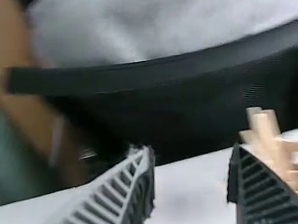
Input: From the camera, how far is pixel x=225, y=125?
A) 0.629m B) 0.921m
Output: A
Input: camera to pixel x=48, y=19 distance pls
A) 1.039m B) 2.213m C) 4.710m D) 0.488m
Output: D
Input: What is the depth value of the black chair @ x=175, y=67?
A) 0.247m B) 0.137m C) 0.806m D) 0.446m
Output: D
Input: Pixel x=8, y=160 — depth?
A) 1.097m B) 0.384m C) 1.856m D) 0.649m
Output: A
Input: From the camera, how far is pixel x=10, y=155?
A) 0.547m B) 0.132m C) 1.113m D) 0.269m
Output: C
